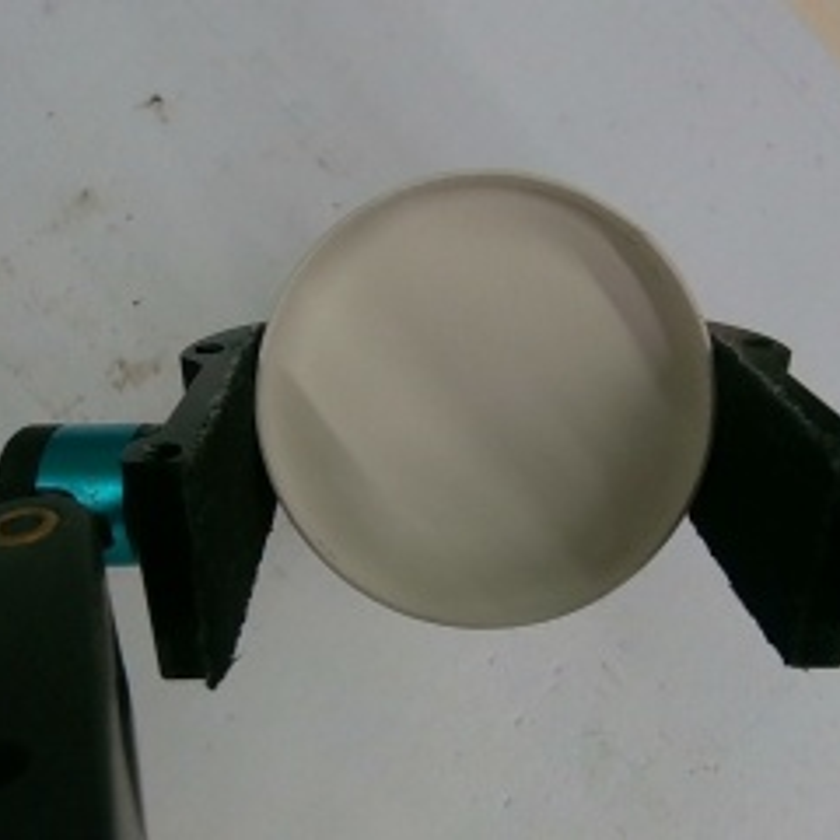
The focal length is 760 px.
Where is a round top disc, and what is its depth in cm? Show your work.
Location: (484, 386)
Edge pixels: (260, 400), (708, 400)
Apparent size = 708 - 260 = 448 px
Real size ≈ 5.8 cm
Distance from the camera = focal length * real size / apparent size = 760 * 5.8 / 448 = 9.8 cm
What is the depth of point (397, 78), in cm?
32.5
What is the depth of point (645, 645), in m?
0.320
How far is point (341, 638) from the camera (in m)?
0.311
